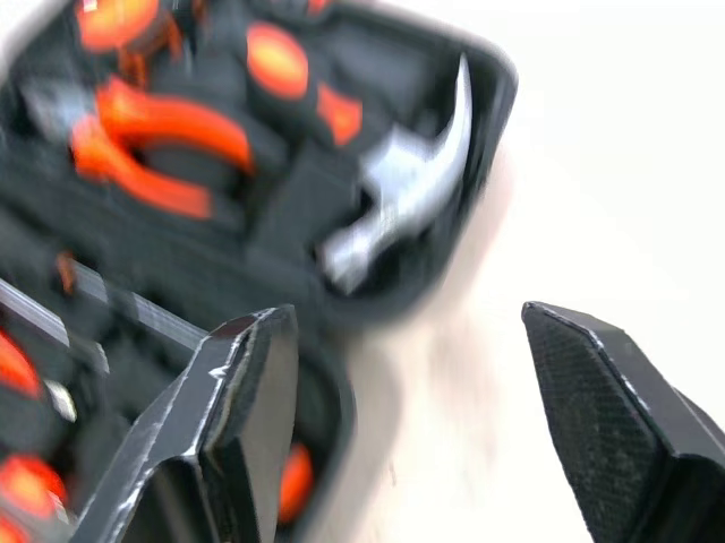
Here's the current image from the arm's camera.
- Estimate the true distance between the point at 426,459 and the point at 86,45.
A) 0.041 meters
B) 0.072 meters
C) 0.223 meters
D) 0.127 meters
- C
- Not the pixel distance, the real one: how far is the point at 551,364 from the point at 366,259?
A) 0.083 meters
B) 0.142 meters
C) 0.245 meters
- A
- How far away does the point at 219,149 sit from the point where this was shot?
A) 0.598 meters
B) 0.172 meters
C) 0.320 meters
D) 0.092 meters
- B
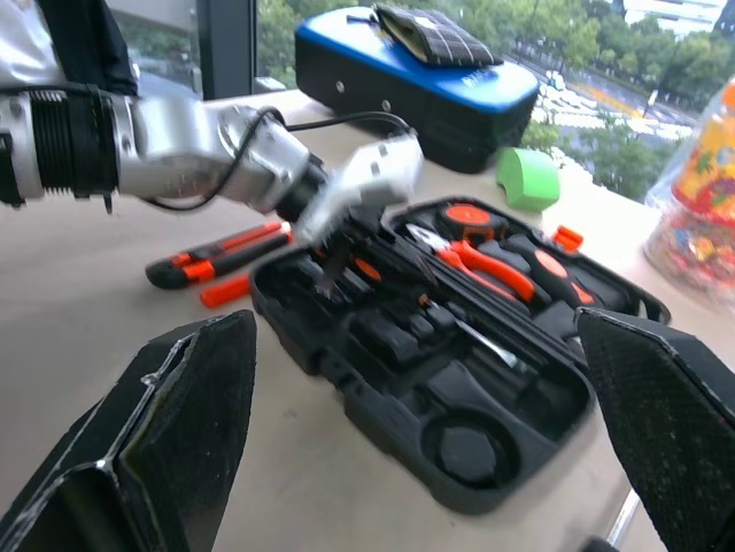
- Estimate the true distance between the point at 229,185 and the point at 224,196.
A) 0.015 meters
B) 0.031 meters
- A
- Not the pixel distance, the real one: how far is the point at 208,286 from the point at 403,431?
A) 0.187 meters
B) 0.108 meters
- A
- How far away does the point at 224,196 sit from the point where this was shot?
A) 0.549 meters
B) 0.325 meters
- B
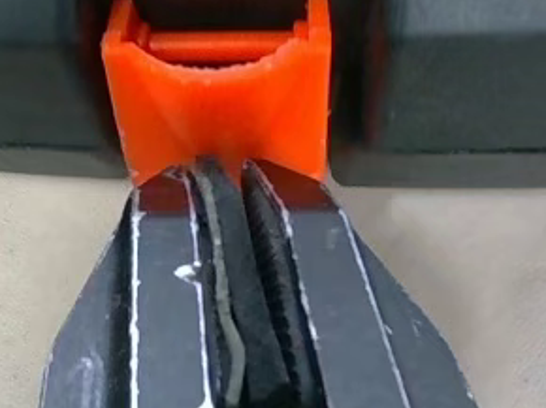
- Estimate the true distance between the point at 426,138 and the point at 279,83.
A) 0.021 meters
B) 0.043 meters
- A
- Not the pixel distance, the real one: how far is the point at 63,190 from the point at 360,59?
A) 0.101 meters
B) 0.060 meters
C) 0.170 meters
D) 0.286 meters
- B
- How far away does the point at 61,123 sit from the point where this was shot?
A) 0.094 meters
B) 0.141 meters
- A
